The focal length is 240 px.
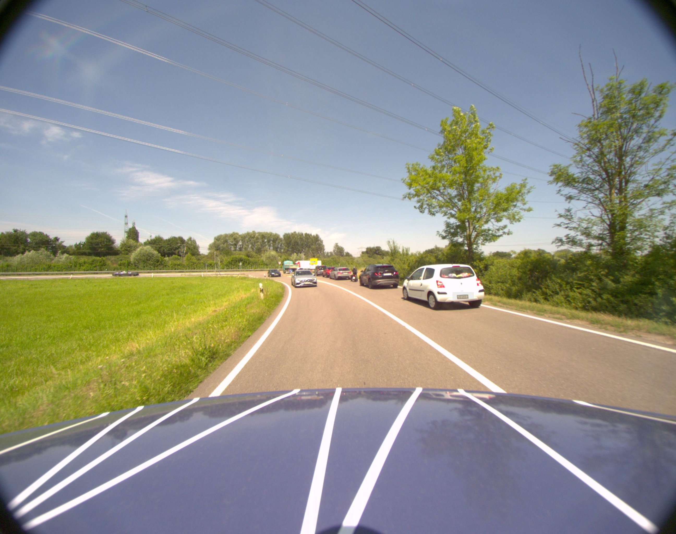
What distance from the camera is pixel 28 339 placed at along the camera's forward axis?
8373mm

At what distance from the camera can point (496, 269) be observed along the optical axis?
12.5 metres

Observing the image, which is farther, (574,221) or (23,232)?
(23,232)

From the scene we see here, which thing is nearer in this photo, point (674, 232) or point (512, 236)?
point (674, 232)

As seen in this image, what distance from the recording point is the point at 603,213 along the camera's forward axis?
23.7ft

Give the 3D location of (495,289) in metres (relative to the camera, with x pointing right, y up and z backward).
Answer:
(7.25, -0.91, -11.04)

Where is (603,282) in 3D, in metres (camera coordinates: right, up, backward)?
(8.05, -0.40, -7.22)

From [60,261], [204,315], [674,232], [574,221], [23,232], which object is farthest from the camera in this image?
[23,232]

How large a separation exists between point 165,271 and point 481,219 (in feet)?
253

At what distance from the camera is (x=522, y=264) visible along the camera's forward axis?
445 inches

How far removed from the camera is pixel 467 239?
13.7 meters

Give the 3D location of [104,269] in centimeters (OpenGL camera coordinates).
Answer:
(-5989, -8, -6064)

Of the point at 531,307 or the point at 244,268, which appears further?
the point at 244,268

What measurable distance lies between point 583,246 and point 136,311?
70.3 ft

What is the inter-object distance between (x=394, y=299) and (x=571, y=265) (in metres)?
6.99

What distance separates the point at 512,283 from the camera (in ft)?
35.4

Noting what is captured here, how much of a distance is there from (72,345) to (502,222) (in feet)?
61.7

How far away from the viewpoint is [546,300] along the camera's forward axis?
28.0ft

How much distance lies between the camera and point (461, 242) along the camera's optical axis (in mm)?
15521

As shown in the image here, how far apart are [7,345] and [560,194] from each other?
20.2m

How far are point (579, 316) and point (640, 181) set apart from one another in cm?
508

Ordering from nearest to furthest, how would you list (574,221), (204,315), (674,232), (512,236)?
(674,232), (574,221), (204,315), (512,236)

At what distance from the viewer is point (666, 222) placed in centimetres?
612
